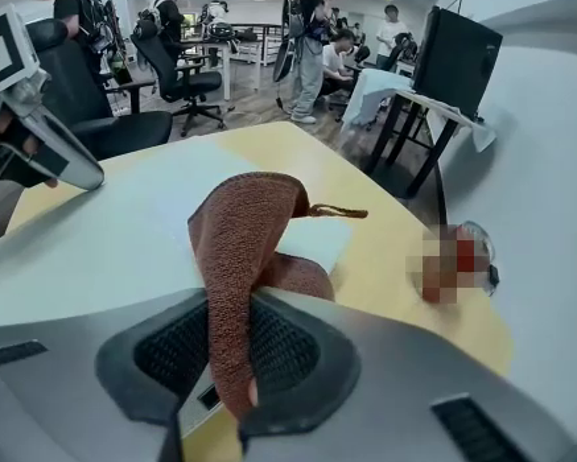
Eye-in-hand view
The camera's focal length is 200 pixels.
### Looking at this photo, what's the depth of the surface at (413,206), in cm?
That's 152.6 centimeters.

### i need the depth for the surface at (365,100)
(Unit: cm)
About 115.8 centimeters from the camera.

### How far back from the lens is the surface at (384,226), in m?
It's about 0.293 meters away.

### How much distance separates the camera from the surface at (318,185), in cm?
Looks like 31.9 centimeters.

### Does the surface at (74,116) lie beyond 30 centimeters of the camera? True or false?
true

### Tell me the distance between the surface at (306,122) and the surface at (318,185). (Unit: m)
I'd say 2.050 meters.

